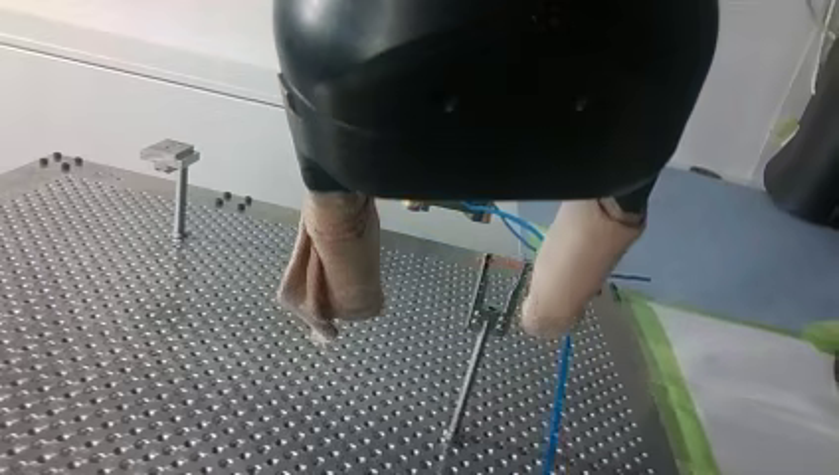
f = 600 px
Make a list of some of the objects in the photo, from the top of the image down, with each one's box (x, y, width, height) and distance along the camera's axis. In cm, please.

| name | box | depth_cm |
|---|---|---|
| metal post stand | [140, 139, 60, 102] | 61.8 |
| metal rod | [174, 166, 14, 75] | 67.1 |
| metal rod | [443, 319, 48, 132] | 47.2 |

